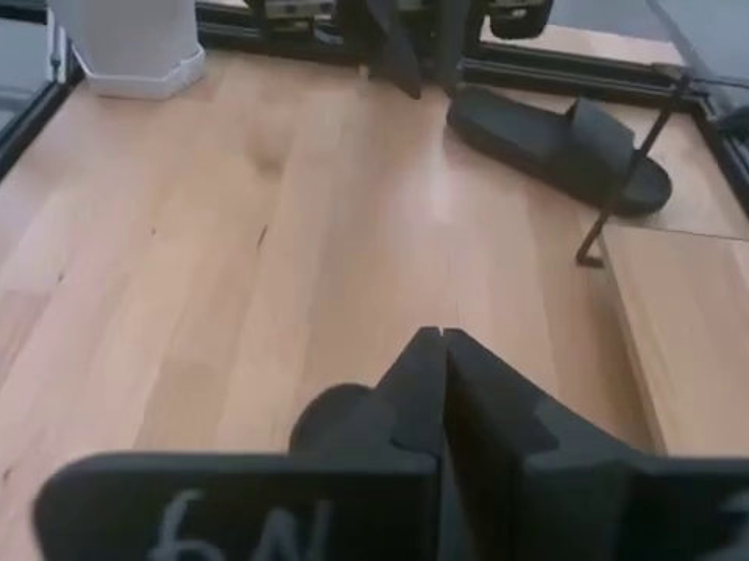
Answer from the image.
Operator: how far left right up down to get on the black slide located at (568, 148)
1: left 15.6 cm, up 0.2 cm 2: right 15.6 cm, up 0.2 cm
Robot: 2
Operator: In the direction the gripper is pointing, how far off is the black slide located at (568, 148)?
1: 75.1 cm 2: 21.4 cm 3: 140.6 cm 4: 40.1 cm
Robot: 4
